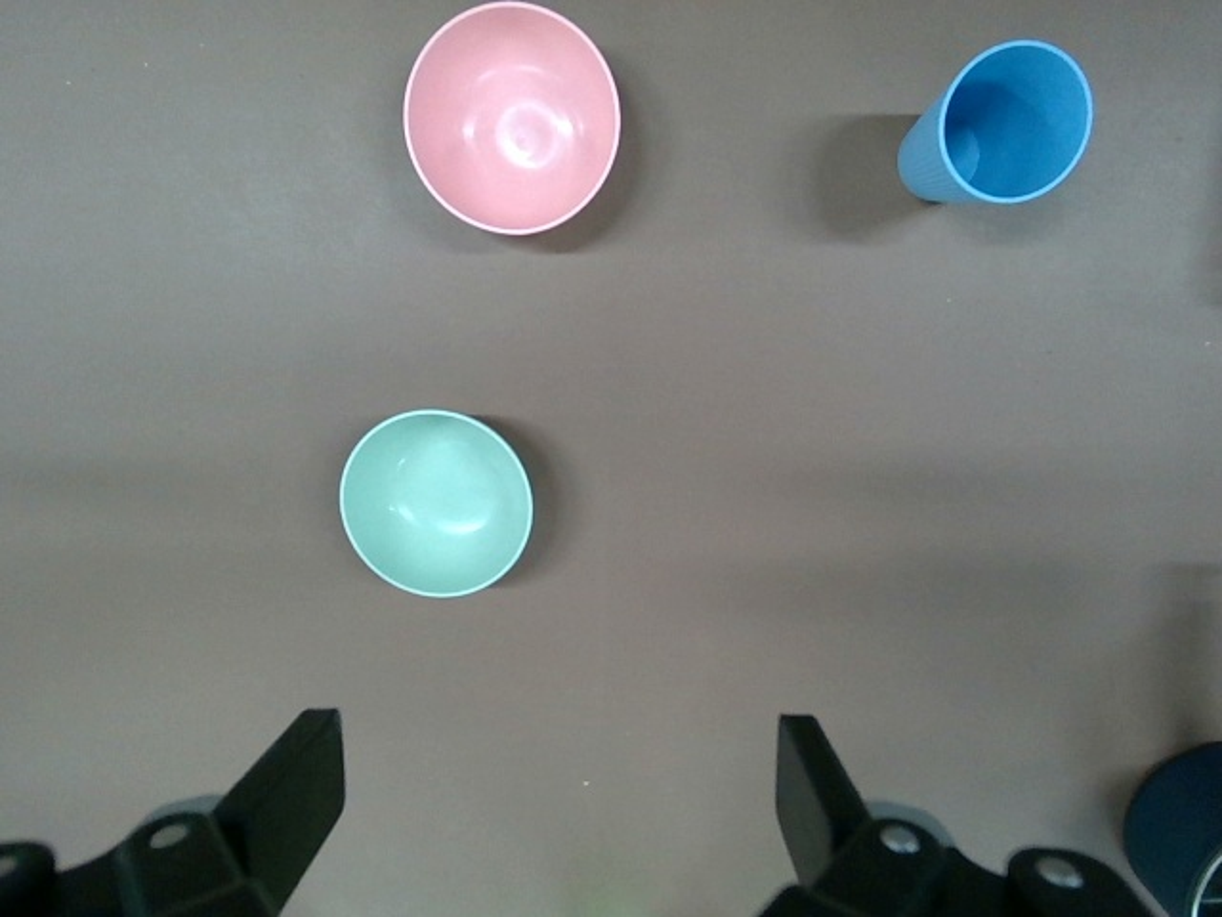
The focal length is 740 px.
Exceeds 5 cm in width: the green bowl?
yes

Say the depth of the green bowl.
56.2 cm

